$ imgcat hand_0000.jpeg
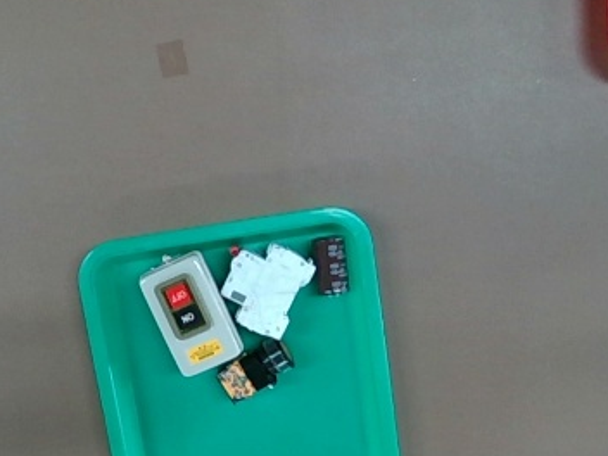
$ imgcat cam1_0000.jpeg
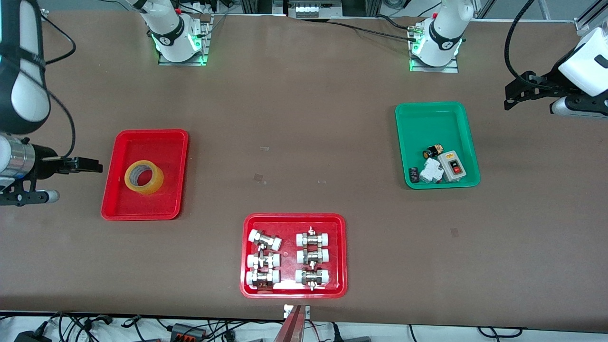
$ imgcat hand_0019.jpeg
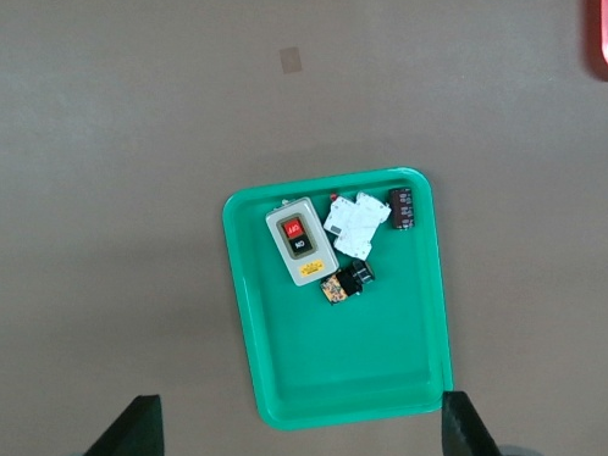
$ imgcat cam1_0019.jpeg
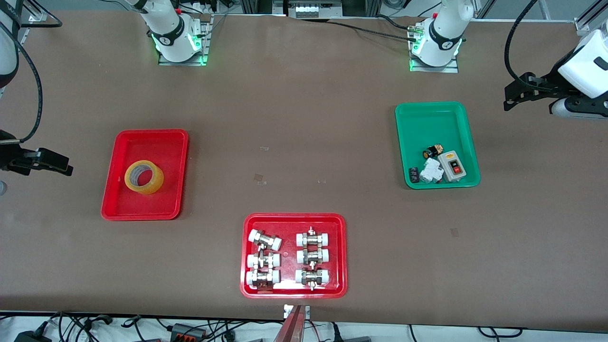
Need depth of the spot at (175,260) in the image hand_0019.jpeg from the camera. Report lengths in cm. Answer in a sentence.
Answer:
It's about 64.5 centimetres away.
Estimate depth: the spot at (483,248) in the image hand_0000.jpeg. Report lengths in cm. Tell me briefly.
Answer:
Estimated at 63.9 centimetres.
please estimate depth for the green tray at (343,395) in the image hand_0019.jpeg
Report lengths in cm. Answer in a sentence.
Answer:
The depth is 65.5 centimetres.
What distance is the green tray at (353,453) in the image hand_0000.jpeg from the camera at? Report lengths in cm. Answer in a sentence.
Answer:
It's 63.8 centimetres away.
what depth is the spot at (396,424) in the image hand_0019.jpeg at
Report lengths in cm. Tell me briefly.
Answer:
66.5 centimetres, roughly.
